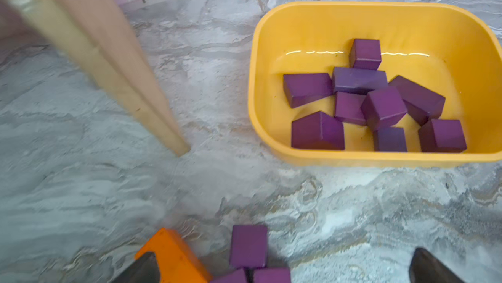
Give me the depth of the orange block at (x=176, y=271). No need to be exact.
203 mm
In which direction and by how much should the end effector translate sideways to align with the orange block at (x=176, y=271)? No need to be exact.
Left by 86 mm
Up or down, and how much, to bring the fingers in line with the orange block at (x=176, y=271) in the wrist camera picture? No need to be exact.
Down by 106 mm
